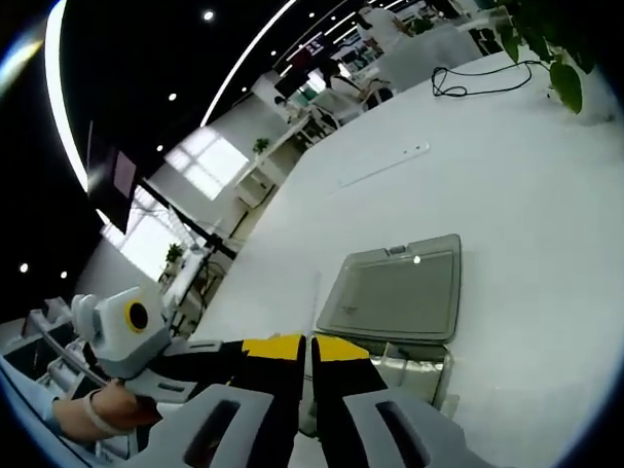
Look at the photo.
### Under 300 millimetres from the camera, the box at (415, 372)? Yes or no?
Yes

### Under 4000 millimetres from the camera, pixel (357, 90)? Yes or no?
Yes

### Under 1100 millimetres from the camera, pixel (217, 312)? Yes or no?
Yes

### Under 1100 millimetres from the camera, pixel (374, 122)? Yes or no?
Yes

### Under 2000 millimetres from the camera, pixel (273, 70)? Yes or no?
No

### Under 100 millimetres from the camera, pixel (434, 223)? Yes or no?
No

